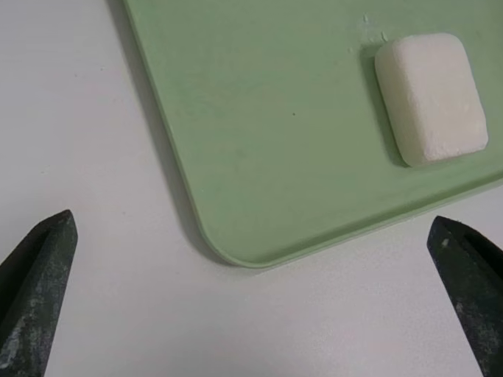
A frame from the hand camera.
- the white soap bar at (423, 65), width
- I'd say 6.3 centimetres.
